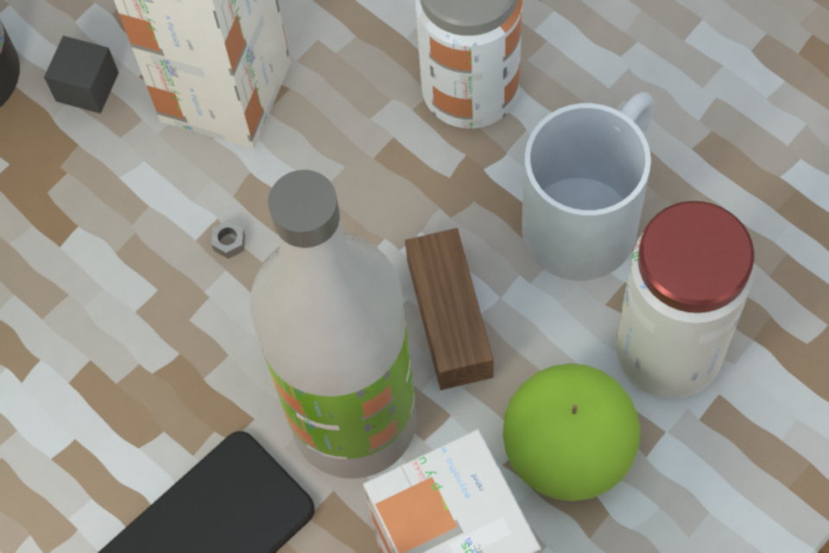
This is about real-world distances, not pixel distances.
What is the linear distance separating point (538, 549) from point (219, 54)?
0.346 metres

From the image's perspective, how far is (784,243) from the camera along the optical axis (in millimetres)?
1036

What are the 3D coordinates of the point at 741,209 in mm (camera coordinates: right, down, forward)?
(205, -42, 1046)

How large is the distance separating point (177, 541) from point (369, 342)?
0.229m

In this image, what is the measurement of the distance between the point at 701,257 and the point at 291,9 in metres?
0.376

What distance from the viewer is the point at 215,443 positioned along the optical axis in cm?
100.0

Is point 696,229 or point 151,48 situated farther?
point 151,48

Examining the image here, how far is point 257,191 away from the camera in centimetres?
106.5

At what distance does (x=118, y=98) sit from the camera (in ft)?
3.595

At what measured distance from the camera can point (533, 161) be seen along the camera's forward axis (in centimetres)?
99.1

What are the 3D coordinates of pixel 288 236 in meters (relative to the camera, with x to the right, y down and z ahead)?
(-0.055, -0.018, 0.728)

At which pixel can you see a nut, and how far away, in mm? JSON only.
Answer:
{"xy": [224, 232], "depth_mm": 1049}

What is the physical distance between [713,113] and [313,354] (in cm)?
38.5

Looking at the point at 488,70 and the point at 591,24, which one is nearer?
the point at 488,70

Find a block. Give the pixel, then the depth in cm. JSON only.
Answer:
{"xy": [449, 308], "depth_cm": 99.4}

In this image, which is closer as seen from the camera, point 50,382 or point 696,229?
point 696,229

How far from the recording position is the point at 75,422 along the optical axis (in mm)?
1009

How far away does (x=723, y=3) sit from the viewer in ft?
3.627

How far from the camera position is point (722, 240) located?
87.6 centimetres
